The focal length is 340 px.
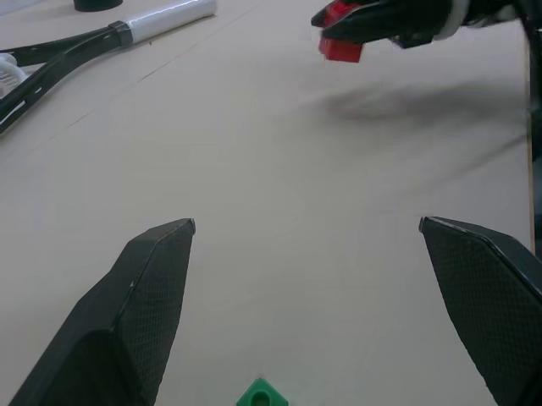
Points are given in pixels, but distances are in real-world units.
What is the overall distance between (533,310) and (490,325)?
0.013 meters

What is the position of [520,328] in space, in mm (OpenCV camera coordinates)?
(47, 24, 62)

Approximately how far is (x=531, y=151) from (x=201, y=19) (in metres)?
0.442

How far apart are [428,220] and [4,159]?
327 mm

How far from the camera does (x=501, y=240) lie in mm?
73

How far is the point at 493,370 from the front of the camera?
7.0 cm

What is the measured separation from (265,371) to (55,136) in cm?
28.4

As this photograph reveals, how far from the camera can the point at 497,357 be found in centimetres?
6.8

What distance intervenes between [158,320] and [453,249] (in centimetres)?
7.2

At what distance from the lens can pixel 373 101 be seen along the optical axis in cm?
30.5

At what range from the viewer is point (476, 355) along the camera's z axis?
0.075m

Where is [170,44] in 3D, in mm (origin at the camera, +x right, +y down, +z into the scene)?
(-130, -208, 430)

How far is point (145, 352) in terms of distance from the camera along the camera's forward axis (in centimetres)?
6.5

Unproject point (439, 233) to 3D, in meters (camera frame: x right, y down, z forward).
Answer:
(0.045, 0.008, 0.089)

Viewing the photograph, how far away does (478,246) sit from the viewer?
7.3 centimetres

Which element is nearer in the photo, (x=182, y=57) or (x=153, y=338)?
(x=153, y=338)

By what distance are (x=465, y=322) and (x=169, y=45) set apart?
456 mm

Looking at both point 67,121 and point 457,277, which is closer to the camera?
point 457,277

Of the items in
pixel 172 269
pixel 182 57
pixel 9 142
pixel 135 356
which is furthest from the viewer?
pixel 182 57

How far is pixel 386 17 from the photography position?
0.771ft

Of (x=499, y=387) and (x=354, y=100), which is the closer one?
(x=499, y=387)

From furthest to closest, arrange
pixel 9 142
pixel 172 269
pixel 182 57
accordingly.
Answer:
pixel 182 57
pixel 9 142
pixel 172 269

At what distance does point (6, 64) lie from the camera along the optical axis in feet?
1.152
